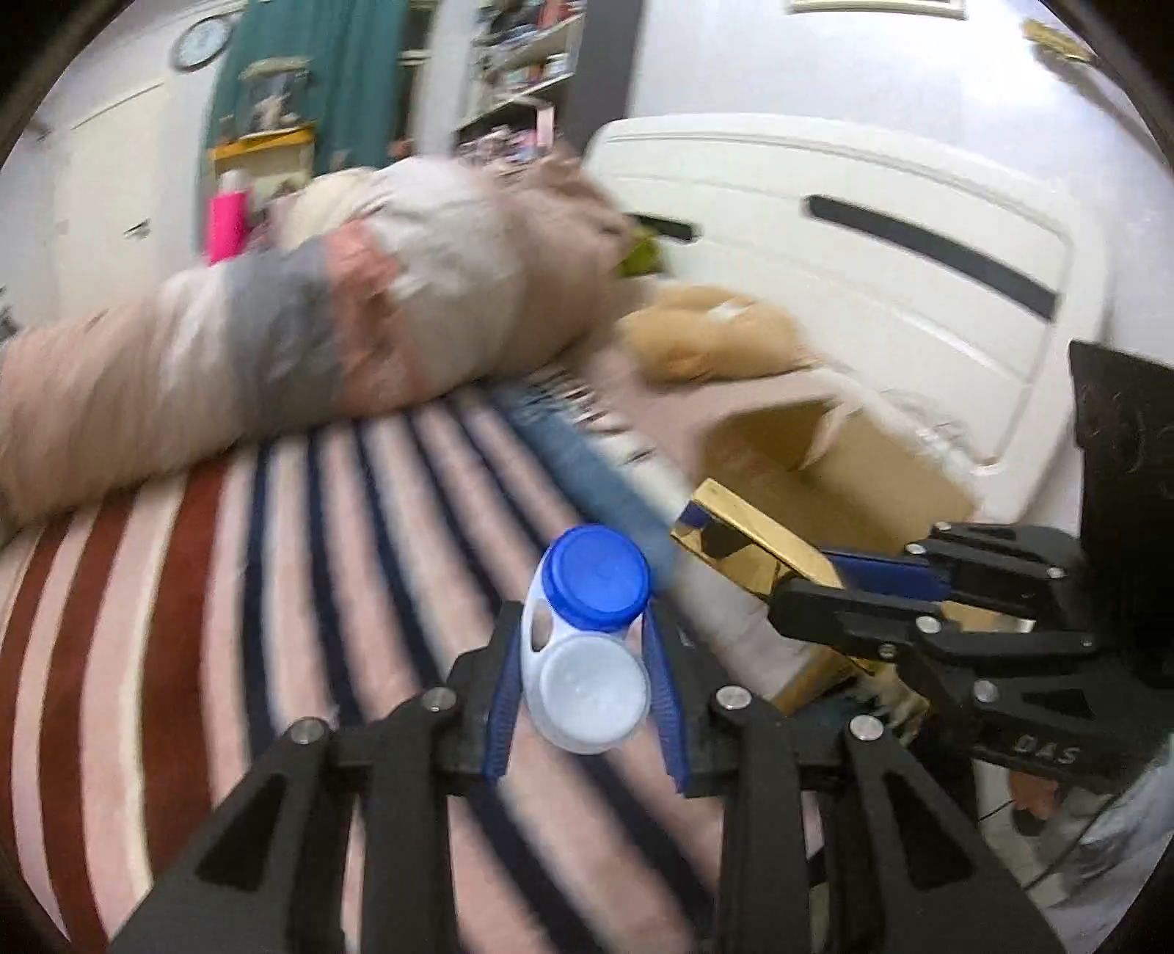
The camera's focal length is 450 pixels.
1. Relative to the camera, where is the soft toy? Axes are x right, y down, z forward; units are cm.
(15.6, -21.9, 56.3)
